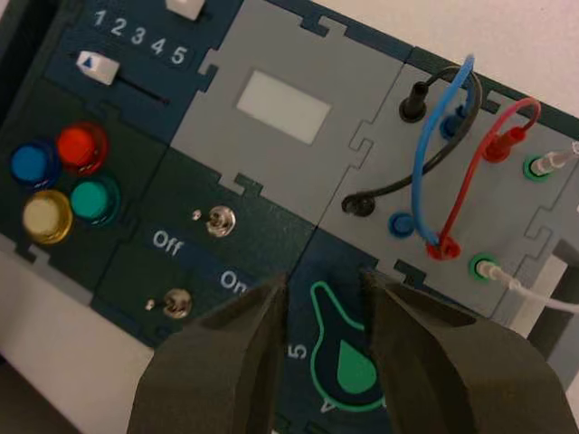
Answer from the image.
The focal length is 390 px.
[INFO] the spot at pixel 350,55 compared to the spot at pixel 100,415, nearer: the spot at pixel 350,55
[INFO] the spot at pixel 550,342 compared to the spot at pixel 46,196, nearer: the spot at pixel 550,342
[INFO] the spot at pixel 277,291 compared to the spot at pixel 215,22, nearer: the spot at pixel 277,291
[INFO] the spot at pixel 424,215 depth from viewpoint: 7.7 inches
